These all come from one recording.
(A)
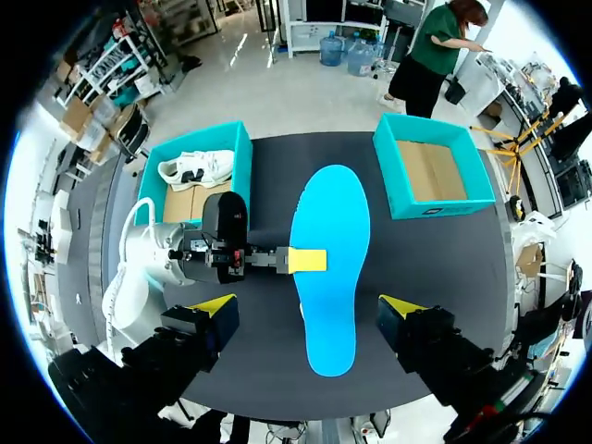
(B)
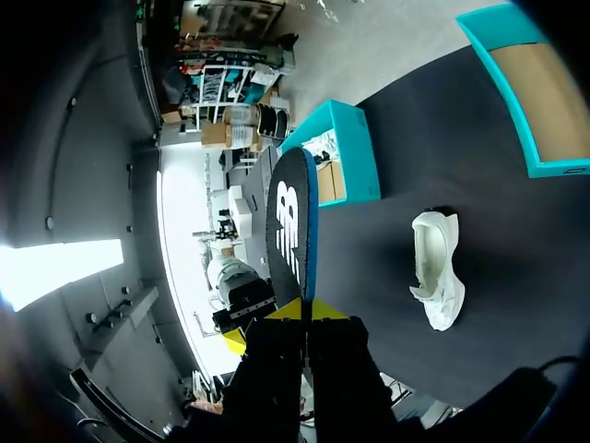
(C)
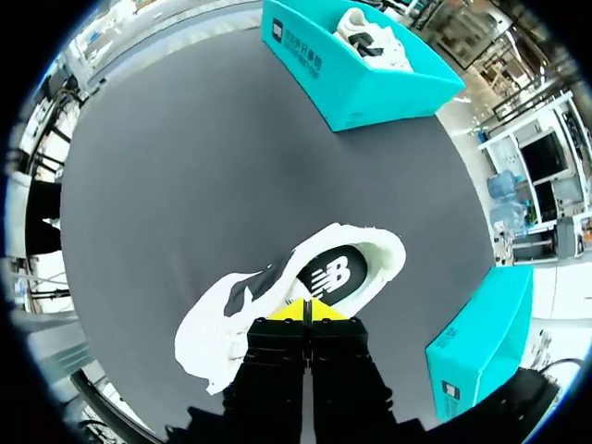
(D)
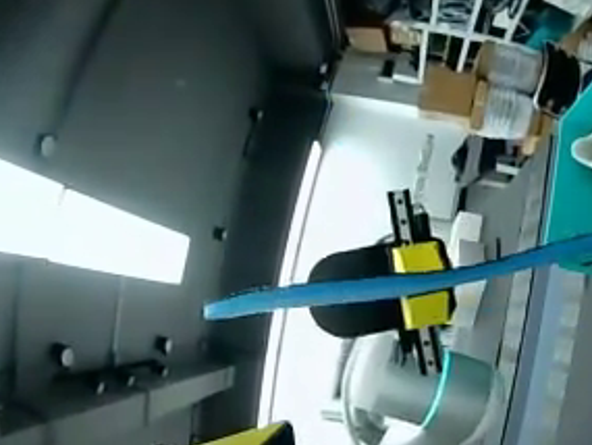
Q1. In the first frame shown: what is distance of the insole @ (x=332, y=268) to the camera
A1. It's about 20.3 cm away.

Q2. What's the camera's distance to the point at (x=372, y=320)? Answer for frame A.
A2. That's 48.3 cm.

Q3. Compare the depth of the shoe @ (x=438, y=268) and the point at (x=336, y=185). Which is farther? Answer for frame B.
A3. The point at (x=336, y=185), I'd say.

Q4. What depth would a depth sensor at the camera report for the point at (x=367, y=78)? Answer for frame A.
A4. The point at (x=367, y=78) sits about 170.7 cm away.

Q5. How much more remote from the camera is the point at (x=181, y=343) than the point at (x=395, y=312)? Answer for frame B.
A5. It's 312.8 cm farther away.

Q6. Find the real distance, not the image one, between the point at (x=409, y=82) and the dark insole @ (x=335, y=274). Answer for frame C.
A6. Looks like 28.2 cm.

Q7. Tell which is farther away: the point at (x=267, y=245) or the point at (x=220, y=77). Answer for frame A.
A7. The point at (x=220, y=77) lies farther out.

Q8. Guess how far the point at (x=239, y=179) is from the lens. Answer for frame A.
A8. Its depth is about 46.7 cm.

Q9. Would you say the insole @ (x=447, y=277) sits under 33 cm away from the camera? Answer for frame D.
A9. yep

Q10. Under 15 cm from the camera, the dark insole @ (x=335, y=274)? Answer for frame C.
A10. nope

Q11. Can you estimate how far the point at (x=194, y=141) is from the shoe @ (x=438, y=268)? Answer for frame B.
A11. That's roughly 518.2 cm.

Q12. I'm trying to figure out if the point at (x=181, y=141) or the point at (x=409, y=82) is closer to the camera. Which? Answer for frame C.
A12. The point at (x=409, y=82), by the look of it.

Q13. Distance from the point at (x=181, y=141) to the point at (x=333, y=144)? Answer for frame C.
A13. Roughly 24.7 cm.

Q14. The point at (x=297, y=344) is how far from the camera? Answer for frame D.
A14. It's 488.4 cm away.

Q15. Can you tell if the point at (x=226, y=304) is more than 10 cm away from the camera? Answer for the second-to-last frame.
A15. yep

